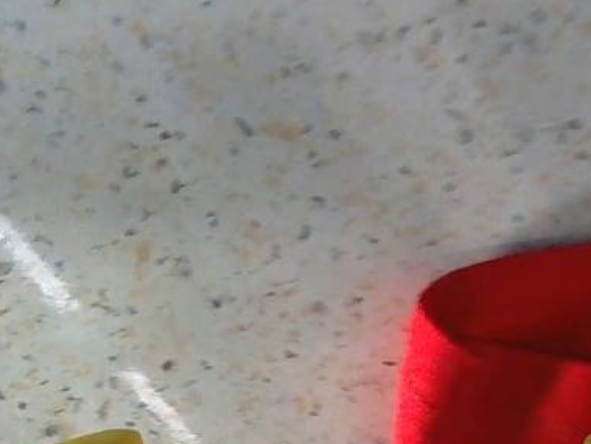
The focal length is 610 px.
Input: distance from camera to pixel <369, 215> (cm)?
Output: around 12.8 cm
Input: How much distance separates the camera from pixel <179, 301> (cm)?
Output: around 12.9 cm
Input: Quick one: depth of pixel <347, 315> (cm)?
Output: around 13.3 cm
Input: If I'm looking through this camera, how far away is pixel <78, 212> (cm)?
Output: around 12.4 cm
